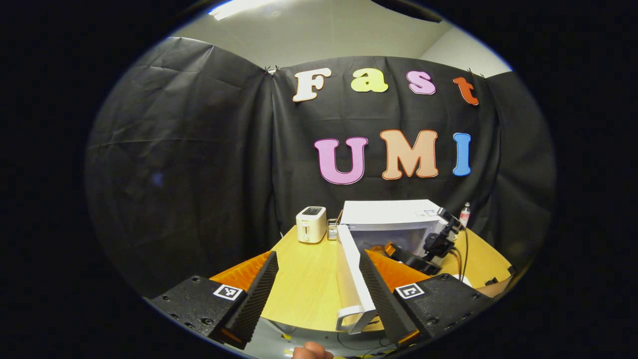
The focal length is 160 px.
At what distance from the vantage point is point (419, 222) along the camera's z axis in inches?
16.54

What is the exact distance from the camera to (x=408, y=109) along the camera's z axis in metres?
0.740

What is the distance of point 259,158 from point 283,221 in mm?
502

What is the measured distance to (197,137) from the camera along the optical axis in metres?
0.519

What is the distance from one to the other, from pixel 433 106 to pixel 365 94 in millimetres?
453

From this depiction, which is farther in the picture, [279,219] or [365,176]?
[279,219]

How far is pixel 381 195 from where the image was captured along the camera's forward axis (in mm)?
867

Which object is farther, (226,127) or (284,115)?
(284,115)

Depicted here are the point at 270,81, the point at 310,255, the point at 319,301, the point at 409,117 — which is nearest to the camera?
the point at 319,301

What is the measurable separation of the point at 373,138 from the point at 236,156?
752 mm

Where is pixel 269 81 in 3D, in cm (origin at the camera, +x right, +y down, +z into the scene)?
(-36.2, -85.5, 91.3)

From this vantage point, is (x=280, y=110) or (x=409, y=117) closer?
(x=409, y=117)

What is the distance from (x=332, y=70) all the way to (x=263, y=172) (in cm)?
90.4

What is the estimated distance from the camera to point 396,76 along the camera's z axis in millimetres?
703

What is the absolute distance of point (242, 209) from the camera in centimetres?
76.1

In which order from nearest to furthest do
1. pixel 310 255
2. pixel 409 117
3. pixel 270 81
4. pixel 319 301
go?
pixel 319 301 → pixel 310 255 → pixel 409 117 → pixel 270 81

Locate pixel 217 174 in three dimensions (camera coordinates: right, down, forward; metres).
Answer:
(-0.464, -0.045, 0.629)

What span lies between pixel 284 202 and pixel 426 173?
2.971 feet

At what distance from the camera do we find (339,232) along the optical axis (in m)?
0.418

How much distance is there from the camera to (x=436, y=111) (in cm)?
68.3

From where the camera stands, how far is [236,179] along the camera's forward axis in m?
0.736

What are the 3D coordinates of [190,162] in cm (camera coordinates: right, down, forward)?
(-52.7, -9.8, 49.5)

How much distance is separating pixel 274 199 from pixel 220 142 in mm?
553
